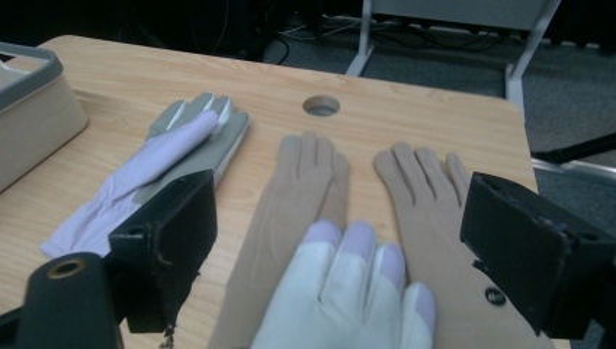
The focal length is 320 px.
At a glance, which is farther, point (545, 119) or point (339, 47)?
point (339, 47)

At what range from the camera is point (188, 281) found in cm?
7.6

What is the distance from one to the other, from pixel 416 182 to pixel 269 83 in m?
0.266

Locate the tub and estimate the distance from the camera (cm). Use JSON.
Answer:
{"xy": [34, 109], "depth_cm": 33.4}

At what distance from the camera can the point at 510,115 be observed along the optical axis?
1.310 ft

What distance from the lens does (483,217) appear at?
0.085m

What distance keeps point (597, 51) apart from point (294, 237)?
7.575 feet

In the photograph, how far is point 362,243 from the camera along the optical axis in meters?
0.242

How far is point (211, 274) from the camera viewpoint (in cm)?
26.4

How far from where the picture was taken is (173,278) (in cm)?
7.0

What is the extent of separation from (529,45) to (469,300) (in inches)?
62.79

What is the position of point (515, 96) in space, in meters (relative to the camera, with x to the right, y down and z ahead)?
(0.931, -0.347, 1.407)

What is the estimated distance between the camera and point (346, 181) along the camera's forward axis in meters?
0.329

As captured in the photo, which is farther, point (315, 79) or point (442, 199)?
point (315, 79)

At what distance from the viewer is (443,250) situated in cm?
25.7

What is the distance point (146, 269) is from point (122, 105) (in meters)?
0.449

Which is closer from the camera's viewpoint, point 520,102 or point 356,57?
point 520,102

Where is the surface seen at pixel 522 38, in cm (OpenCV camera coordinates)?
(125.0, -78.8, 182.2)
